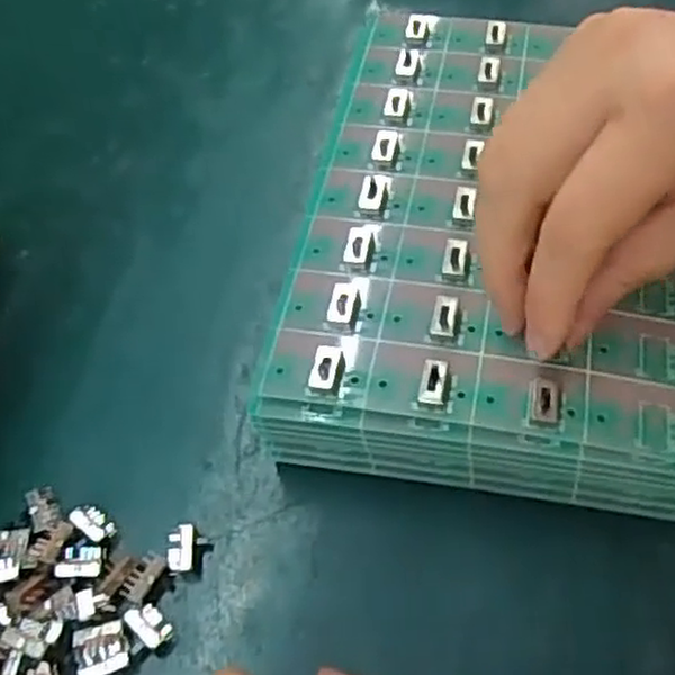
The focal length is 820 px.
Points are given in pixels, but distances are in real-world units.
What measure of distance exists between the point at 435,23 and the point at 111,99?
149 millimetres

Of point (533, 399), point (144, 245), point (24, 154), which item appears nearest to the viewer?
point (533, 399)

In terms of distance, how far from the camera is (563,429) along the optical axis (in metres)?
0.220

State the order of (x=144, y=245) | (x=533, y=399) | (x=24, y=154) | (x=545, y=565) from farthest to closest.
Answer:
1. (x=24, y=154)
2. (x=144, y=245)
3. (x=545, y=565)
4. (x=533, y=399)

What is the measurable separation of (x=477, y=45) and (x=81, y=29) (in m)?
0.195

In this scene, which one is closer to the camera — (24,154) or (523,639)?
(523,639)

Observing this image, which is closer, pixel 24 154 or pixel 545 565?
pixel 545 565

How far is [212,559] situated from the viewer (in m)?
0.258

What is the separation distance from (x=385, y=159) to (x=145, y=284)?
101 mm

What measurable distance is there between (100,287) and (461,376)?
147 millimetres

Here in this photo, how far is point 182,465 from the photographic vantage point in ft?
0.895

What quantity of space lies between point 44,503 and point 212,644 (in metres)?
0.067

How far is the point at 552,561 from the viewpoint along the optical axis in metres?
0.251

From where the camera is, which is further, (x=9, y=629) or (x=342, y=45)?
(x=342, y=45)

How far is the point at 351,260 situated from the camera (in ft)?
0.828

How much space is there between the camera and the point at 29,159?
1.131 feet

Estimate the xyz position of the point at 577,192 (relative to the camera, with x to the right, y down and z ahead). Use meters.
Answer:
(0.058, -0.035, 0.190)

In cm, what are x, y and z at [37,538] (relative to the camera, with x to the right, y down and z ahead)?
(-8.7, 5.7, 26.1)

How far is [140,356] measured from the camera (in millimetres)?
294

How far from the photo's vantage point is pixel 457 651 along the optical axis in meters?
0.239

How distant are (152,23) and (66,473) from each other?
216 millimetres

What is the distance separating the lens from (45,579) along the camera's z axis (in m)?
0.252

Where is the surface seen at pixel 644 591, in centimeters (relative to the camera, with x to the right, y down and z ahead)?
(9.0, 7.3, 24.2)
